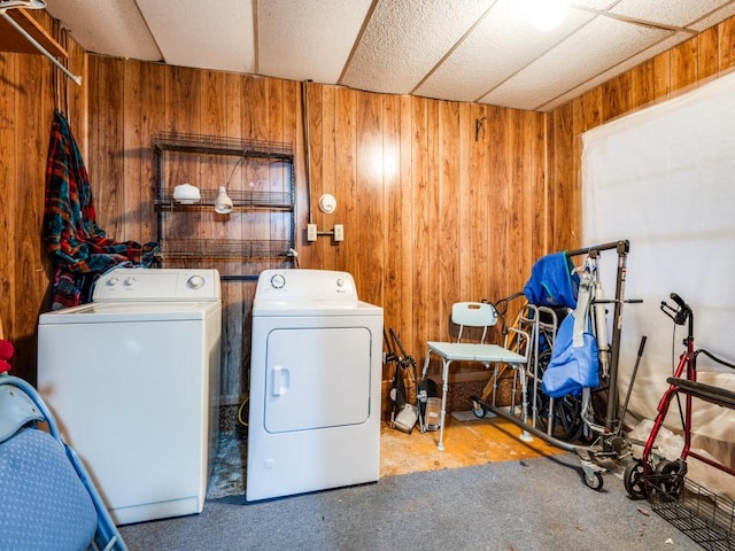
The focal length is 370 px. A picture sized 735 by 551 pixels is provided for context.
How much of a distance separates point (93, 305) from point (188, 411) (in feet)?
2.37

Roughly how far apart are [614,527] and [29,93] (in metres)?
3.18

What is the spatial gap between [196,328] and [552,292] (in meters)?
1.98

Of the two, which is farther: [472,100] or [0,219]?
[472,100]

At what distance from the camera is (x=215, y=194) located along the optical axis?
2.39 m

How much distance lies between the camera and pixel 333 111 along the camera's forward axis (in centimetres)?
256

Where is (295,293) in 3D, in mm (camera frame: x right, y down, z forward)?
(-422, 105, 2158)

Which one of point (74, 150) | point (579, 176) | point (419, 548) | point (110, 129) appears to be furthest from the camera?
point (579, 176)

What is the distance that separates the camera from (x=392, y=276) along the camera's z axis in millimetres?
2699

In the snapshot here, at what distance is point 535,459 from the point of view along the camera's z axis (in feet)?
6.83

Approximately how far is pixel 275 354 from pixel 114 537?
2.62 feet

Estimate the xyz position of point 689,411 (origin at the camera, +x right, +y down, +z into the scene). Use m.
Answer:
(1.42, 0.60, 1.62)

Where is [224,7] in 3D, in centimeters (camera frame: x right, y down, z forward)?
(-70, -131, 179)

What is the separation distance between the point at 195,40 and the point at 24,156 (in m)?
1.05

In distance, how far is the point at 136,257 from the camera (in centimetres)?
208

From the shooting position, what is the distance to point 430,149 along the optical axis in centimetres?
277

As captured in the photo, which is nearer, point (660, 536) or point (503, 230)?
point (660, 536)

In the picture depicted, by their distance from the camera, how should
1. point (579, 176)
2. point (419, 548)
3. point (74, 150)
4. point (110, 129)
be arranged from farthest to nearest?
point (579, 176), point (110, 129), point (74, 150), point (419, 548)

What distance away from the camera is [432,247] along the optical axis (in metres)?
2.78

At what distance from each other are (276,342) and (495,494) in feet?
4.18

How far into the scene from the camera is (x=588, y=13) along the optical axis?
180 cm

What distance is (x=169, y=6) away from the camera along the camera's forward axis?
69.7 inches

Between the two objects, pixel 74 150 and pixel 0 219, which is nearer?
pixel 0 219
